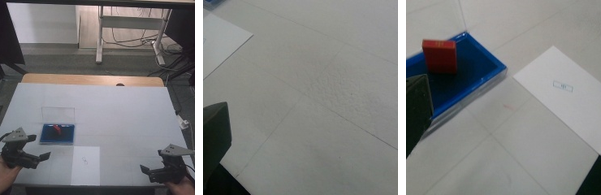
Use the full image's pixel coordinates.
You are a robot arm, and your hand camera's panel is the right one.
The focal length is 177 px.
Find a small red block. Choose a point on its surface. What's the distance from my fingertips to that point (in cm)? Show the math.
Where the fingertips would meet: pixel (514, 89), depth ≈ 10.8 cm
Small red block: pixel (439, 56), depth ≈ 18.7 cm
Ahead = object depth − fingertip depth = 18.7 − 10.8 = 7.9 cm
Right of the fingertips ≈ -7.6 cm
Down from the fingertips ≈ -3.9 cm
Distance = √(ahead² + right² + down²) = √(7.9² + (-7.6)² + (-3.9)²) = 11.6 cm
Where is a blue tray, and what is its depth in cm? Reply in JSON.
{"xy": [469, 76], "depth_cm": 21.7}
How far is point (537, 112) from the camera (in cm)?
22.6
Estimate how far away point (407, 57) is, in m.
0.231
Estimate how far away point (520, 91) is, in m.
0.238
